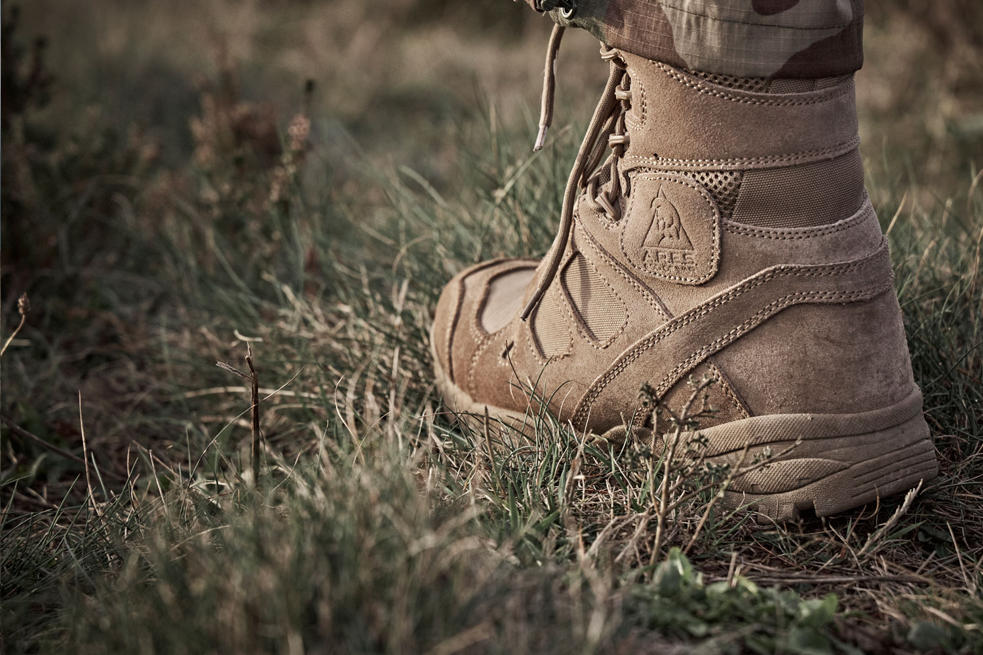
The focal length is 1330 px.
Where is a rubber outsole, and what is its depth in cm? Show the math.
Location: (792, 450)
Edges: (446, 403), (934, 469)
Size in the image = √((934 − 446)² + (469 − 403)²) = 492 px
Physical size ≈ 24.0 cm
Depth = focal length × physical size / size in the image = 1330 × 24.0 / 492 = 64.9 cm
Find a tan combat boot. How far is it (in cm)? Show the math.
Location: (707, 292)
Edges: (561, 229), (919, 393)
Size in the image = √((919 − 561)² + (393 − 229)²) = 394 px
Physical size ≈ 19.3 cm
Depth = focal length × physical size / size in the image = 1330 × 19.3 / 394 = 65.1 cm
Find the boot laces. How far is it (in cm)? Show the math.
Location: (587, 155)
Edges: (528, 318), (605, 46)
Size in the image = √((605 − 528)² + (318 − 46)²) = 283 px
Physical size ≈ 14.7 cm
Depth = focal length × physical size / size in the image = 1330 × 14.7 / 283 = 69.1 cm
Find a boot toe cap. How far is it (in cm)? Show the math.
Location: (477, 310)
Edges: (434, 362), (518, 259)
Size in the image = √((518 − 434)² + (362 − 259)²) = 133 px
Physical size ≈ 7.9 cm
Depth = focal length × physical size / size in the image = 1330 × 7.9 / 133 = 79.0 cm
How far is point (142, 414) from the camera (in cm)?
89.9
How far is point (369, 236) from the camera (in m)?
1.06
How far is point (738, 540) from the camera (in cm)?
65.2
